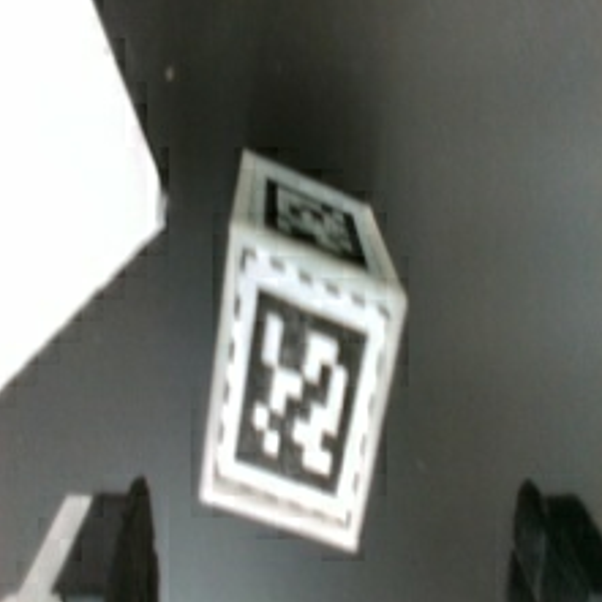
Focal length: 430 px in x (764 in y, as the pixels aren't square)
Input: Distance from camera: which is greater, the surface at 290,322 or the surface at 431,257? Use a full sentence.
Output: When the surface at 290,322 and the surface at 431,257 are compared by camera distance, the farther is the surface at 431,257.
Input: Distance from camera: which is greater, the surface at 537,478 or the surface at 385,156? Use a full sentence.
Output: When the surface at 537,478 and the surface at 385,156 are compared by camera distance, the farther is the surface at 537,478.
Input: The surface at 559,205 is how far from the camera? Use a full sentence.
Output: Looking through the camera, the surface at 559,205 is about 0.103 meters away.
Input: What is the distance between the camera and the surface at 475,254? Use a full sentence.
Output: From where the picture was taken, the surface at 475,254 is about 0.105 meters away.
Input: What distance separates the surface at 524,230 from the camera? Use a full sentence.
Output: Judging by eye, the surface at 524,230 is 0.104 meters from the camera.
